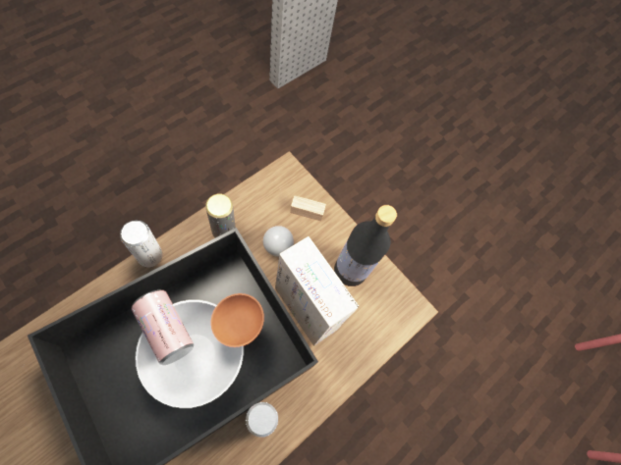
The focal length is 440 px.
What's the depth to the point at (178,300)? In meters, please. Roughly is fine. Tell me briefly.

Depth: 0.91 m.

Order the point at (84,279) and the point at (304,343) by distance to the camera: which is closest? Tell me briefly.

The point at (304,343) is closer.

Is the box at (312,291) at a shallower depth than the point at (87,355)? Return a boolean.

True

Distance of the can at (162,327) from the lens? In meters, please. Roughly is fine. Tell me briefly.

The can at (162,327) sits about 0.76 m away.

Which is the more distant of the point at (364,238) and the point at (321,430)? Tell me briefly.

It would be the point at (321,430).

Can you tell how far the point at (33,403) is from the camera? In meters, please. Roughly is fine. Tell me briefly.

About 0.81 m.

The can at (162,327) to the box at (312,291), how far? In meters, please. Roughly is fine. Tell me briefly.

I get 0.27 m.

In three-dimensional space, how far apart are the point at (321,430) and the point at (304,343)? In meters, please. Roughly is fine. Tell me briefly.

It's about 0.86 m.

